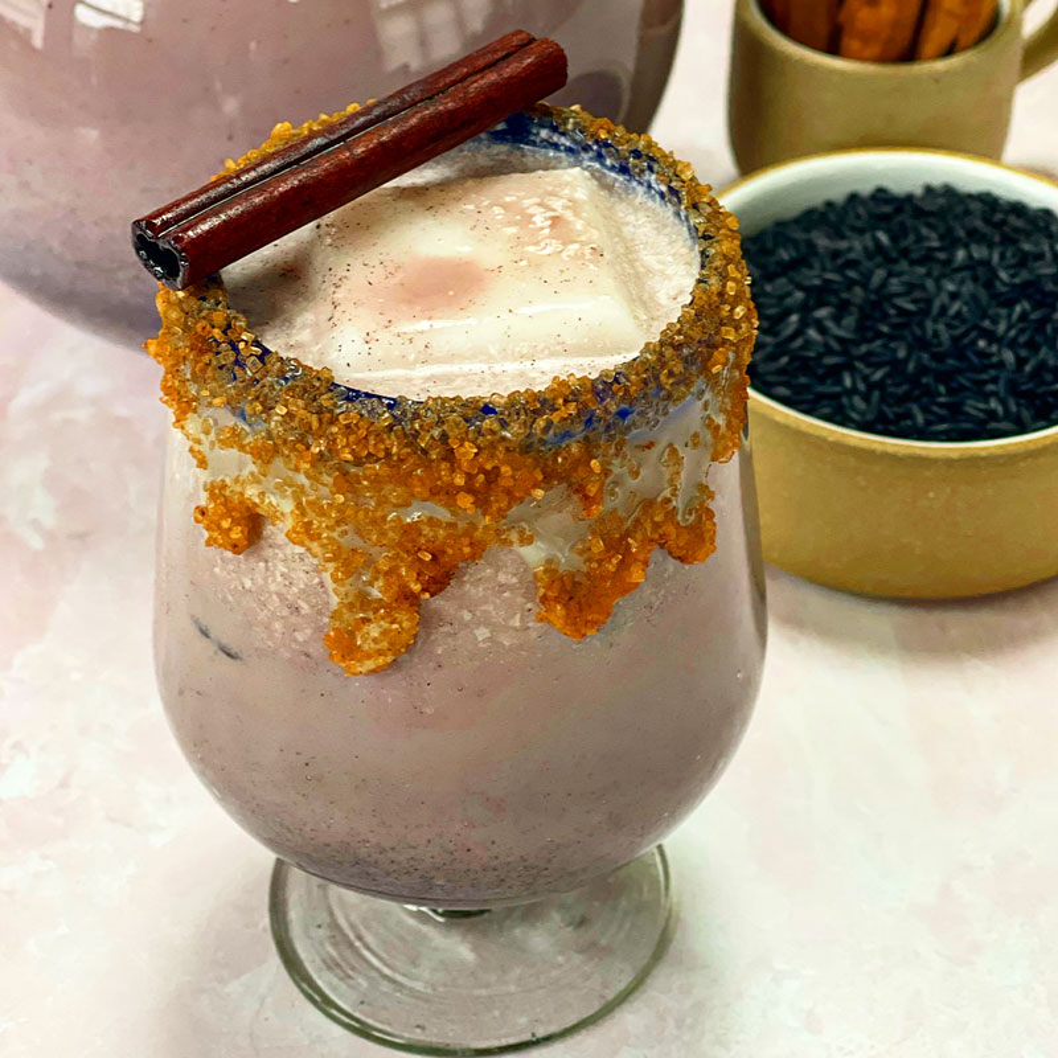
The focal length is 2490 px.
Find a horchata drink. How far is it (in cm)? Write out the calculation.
Position in the image: (467, 570)
Opposite edges: (434, 1046), (507, 121)
Size in the image = √((507 - 434)² + (1046 - 121)²) = 928 px
True size ≈ 14.8 cm
Depth = focal length · true size / size in the image = 2490 · 14.8 / 928 = 39.7 cm
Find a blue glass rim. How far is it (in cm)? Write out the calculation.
Position in the image: (606, 381)
Opposite edges: (245, 421), (713, 203)
Size in the image = √((713 - 245)² + (421 - 203)²) = 516 px
True size ≈ 7.7 cm
Depth = focal length · true size / size in the image = 2490 · 7.7 / 516 = 37.2 cm
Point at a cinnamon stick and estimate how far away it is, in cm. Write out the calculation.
Position in the image: (347, 158)
Opposite edges: (140, 261), (561, 50)
Size in the image = √((561 - 140)² + (261 - 50)²) = 471 px
True size ≈ 7.7 cm
Depth = focal length · true size / size in the image = 2490 · 7.7 / 471 = 40.7 cm
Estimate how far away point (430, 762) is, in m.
0.397
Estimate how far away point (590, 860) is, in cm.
42.6
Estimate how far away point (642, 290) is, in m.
0.399
